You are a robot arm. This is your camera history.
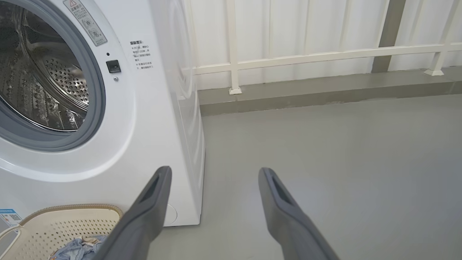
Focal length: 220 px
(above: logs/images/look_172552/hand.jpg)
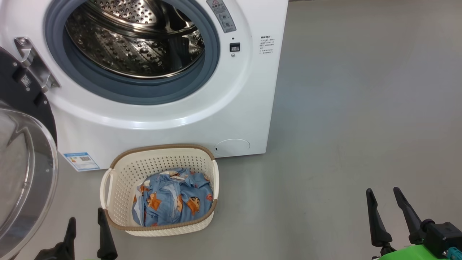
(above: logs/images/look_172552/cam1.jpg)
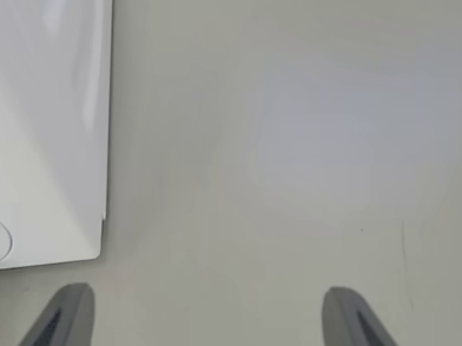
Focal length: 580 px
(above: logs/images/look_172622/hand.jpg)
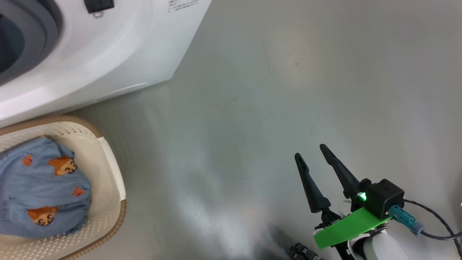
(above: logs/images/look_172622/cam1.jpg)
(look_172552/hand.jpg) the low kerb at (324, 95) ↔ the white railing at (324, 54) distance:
205 millimeters
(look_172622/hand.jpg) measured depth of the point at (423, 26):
584 millimeters
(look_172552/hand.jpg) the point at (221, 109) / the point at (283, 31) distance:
509 millimeters
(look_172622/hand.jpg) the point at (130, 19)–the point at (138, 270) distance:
299 millimeters
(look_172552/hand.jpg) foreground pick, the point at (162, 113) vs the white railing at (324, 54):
the point at (162, 113)
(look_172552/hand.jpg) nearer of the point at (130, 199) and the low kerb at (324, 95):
the point at (130, 199)
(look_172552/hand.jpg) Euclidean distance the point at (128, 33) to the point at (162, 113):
145 millimeters
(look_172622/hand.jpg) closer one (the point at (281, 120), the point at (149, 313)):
the point at (149, 313)
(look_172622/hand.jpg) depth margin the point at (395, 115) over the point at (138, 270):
74 millimeters
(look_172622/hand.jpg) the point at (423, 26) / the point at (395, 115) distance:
119 millimeters
